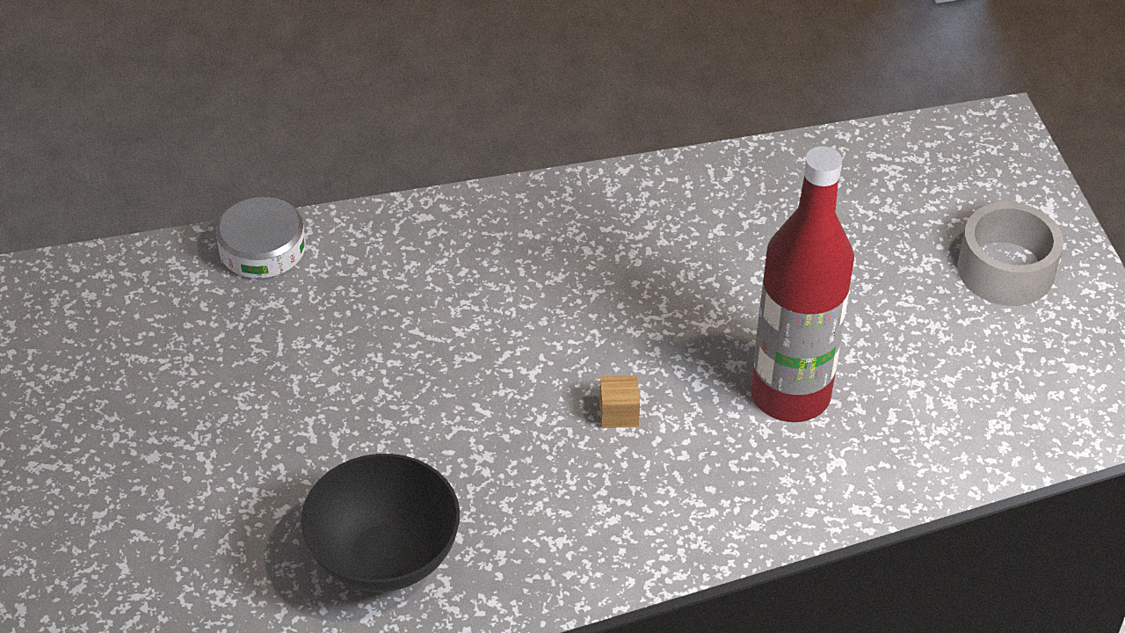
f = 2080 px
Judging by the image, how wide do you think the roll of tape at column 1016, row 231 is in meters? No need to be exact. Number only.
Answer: 0.1
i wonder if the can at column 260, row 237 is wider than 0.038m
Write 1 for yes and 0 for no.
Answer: 1
